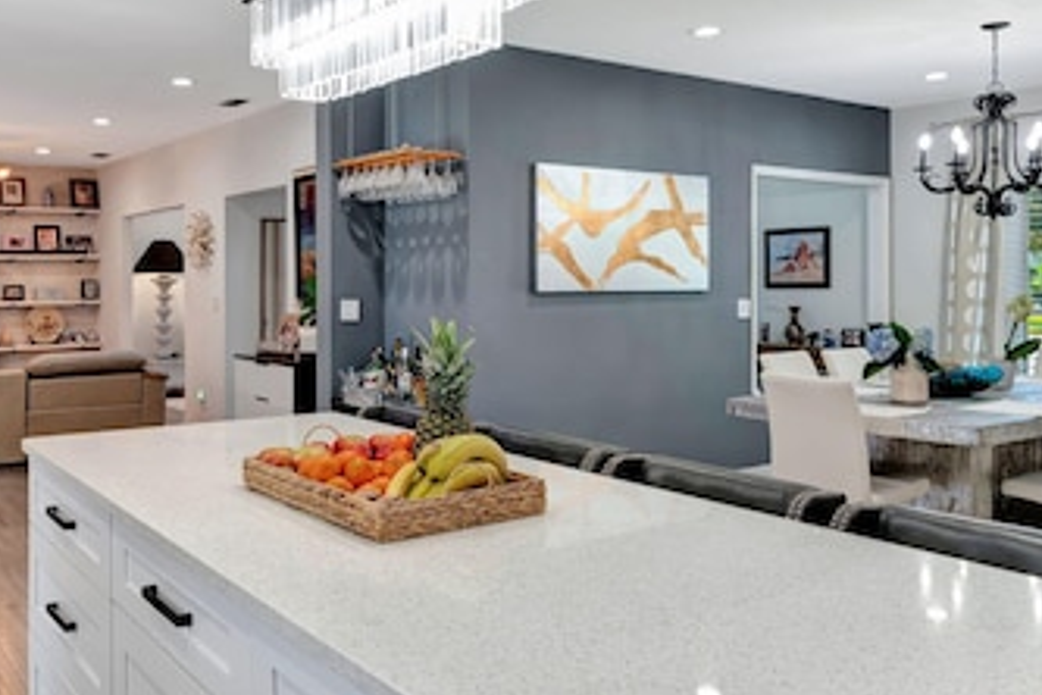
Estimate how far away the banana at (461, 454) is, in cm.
183.9
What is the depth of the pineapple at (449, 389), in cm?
218.2
